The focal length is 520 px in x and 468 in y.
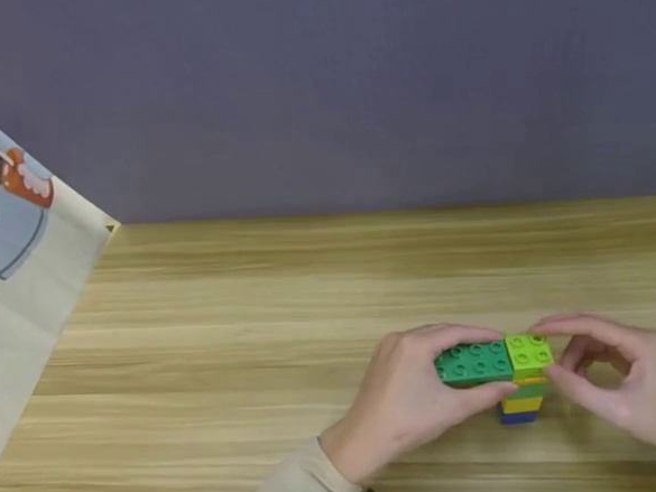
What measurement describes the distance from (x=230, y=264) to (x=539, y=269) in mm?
396

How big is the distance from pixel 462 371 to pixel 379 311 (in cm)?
21.8

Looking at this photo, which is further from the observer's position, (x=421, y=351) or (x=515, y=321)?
(x=515, y=321)

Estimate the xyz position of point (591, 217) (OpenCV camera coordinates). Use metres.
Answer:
(0.336, -0.040, 0.641)

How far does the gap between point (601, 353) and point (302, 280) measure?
35.8cm

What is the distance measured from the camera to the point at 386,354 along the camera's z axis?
1.318ft

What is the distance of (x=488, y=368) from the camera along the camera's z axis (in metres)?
0.407

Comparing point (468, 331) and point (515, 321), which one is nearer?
point (468, 331)

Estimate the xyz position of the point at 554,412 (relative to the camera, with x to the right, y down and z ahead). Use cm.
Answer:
(22.3, 18.2, 50.7)

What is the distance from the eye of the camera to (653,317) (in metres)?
0.544

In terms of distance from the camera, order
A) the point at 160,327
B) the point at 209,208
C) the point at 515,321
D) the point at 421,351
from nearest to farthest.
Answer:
the point at 421,351 < the point at 515,321 < the point at 160,327 < the point at 209,208

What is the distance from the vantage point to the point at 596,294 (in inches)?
22.78

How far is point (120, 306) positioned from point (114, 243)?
0.447 ft

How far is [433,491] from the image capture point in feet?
1.608

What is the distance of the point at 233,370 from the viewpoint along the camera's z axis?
2.000 feet

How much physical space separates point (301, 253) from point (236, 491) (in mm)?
311

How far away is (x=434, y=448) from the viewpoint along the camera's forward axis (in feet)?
1.696

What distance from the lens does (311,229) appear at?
723mm

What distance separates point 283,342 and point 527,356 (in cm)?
29.9

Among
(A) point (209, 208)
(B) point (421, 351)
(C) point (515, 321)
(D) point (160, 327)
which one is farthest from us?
(A) point (209, 208)

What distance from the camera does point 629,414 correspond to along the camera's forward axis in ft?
1.159

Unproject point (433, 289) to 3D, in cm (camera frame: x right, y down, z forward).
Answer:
(12.8, 5.8, 62.7)

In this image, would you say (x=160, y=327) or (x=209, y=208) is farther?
(x=209, y=208)
